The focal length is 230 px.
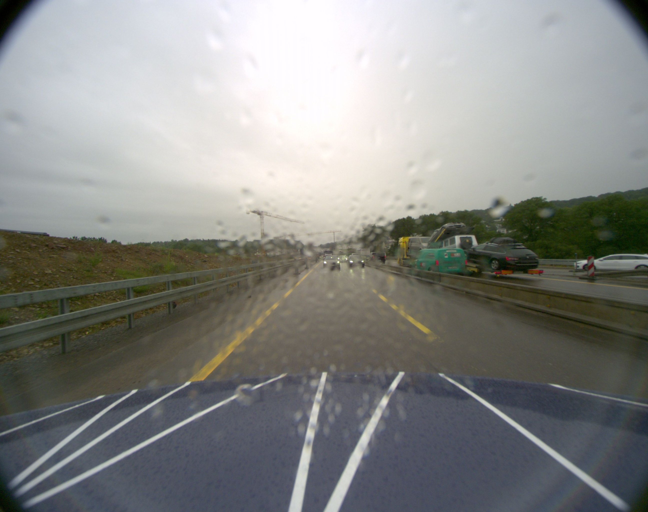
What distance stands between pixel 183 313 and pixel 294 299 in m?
3.72

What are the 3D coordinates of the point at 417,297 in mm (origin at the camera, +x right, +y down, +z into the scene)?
(3485, 1476, 8588)

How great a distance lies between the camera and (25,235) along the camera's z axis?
10.7 meters

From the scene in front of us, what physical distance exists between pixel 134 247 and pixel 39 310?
1535cm

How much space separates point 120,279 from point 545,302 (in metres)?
17.1

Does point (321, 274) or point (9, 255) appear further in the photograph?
point (321, 274)

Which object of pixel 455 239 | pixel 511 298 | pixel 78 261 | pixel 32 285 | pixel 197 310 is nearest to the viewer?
pixel 511 298

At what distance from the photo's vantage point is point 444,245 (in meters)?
18.9

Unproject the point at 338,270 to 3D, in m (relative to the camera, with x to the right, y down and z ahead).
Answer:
(1.32, 1.24, 23.62)

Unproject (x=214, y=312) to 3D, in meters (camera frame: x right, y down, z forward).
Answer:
(-3.46, 1.70, 7.12)

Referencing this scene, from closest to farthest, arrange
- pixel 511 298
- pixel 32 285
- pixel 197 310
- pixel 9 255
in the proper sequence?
1. pixel 511 298
2. pixel 197 310
3. pixel 32 285
4. pixel 9 255

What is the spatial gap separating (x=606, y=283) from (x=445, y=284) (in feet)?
26.8

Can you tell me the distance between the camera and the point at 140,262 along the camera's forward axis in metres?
14.6

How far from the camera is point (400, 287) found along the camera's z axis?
11.0 metres

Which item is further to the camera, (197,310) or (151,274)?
(151,274)

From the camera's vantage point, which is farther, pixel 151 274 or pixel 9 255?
pixel 151 274

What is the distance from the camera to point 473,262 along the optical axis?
40.9 ft

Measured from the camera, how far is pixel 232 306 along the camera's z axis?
7.99 meters

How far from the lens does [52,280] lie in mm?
9035

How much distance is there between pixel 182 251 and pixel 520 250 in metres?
25.1

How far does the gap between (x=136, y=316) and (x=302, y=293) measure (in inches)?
237

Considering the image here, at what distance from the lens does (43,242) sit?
10853 millimetres

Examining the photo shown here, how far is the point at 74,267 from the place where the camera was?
10637 millimetres
